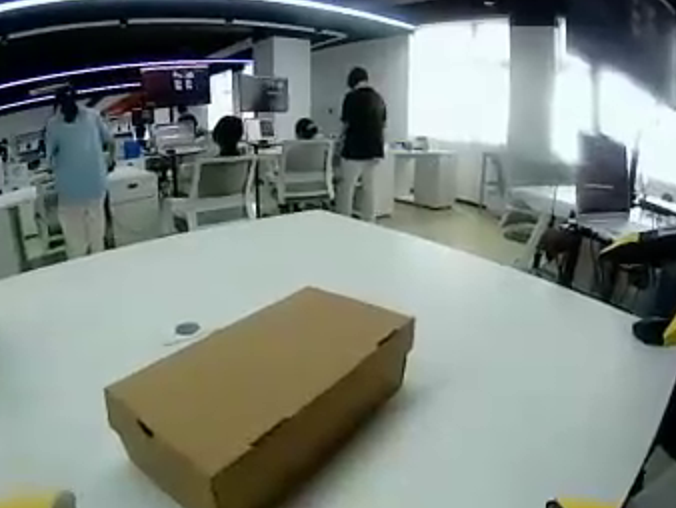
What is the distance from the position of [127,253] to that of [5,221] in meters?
2.26

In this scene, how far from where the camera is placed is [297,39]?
5862mm

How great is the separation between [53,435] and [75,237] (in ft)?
8.49

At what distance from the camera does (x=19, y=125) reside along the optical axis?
481.2cm

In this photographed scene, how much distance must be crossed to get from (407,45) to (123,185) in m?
4.23

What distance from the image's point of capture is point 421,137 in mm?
5299

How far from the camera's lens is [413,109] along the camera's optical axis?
535.2cm

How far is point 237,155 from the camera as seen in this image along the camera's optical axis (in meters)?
2.58

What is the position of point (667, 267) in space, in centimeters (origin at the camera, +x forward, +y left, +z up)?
(30.4, -30.6, 0.0)

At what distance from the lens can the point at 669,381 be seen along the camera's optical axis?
0.48 m

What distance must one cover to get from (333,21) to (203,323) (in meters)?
5.65

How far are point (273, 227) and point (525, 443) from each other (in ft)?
3.16

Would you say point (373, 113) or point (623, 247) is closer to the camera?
point (623, 247)

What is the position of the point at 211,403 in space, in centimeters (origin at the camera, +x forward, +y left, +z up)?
(31.5, 10.3, -12.0)

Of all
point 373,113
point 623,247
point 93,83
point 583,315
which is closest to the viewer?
point 623,247

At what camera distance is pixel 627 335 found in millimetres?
621

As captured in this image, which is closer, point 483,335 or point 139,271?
point 483,335

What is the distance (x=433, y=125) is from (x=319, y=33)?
2.22m

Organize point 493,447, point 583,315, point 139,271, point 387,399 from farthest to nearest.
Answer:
point 139,271, point 583,315, point 387,399, point 493,447

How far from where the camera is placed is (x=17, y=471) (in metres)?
0.30

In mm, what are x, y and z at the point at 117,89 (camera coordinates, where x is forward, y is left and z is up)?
(5522, 3324, 2661)

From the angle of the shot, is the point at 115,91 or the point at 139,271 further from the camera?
the point at 115,91

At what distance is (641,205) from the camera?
1449mm
